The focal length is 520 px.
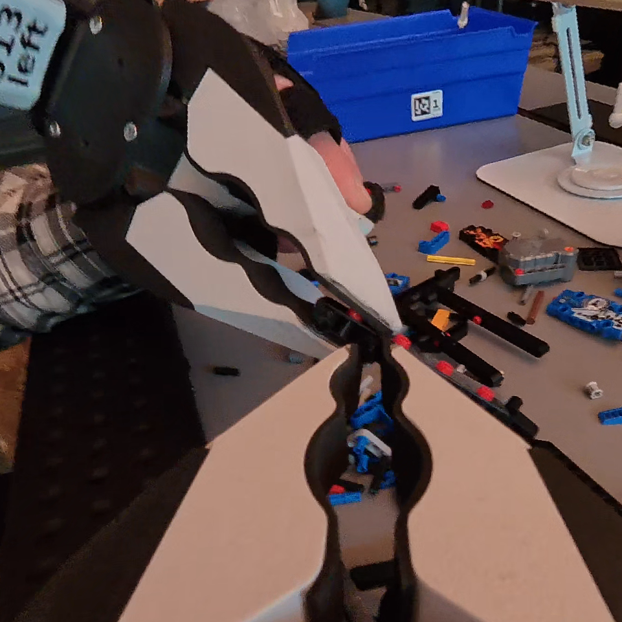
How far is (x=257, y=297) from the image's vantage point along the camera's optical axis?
0.551 feet

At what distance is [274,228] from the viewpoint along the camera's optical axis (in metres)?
0.17

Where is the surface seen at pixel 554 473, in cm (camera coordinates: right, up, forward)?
(4.2, -2.8, 8.2)

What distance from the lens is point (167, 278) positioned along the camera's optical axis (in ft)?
0.63

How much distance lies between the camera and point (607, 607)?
0.189 feet

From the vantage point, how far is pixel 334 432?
98 millimetres

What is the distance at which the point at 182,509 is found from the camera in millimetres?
79

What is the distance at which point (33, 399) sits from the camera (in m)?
0.33

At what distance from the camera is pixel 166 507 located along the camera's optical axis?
0.264ft

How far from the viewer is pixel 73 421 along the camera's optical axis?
0.30 meters

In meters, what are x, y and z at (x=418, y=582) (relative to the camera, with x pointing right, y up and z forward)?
(0.015, -0.037, 0.064)
